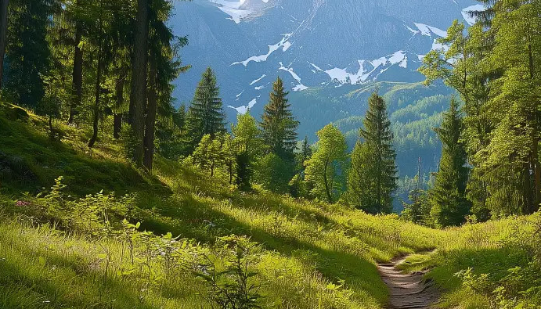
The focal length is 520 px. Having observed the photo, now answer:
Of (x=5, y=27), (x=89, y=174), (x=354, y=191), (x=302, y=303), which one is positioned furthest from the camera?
(x=354, y=191)

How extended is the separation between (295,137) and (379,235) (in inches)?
1639

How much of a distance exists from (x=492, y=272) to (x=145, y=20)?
631 inches

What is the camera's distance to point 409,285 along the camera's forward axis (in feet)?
48.6

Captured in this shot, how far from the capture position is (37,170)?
48.5ft

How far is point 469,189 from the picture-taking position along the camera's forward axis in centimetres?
3637

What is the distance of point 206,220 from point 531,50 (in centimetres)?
1527

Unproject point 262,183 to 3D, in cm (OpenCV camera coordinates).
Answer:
(-27, 311, 5600)

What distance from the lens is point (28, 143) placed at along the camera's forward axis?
57.3ft

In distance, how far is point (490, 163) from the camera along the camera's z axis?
21063 mm

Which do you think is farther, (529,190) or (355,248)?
(529,190)

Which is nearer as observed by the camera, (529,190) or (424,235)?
(529,190)

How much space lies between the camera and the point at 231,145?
46.3m

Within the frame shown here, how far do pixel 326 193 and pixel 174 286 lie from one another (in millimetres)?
53478

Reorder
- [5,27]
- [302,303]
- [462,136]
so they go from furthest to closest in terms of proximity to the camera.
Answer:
[462,136]
[5,27]
[302,303]

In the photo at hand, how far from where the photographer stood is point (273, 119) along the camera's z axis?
62.9 meters

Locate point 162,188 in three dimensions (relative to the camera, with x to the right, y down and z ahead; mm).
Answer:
(-3388, 1190, 18973)

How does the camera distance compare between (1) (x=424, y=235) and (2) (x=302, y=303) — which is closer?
(2) (x=302, y=303)

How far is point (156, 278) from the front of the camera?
6.88 metres

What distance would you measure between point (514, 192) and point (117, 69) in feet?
68.3

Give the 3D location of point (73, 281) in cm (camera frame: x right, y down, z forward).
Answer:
(-185, 127, 569)

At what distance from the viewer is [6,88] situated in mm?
39339

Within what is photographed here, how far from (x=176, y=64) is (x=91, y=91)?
6.04m
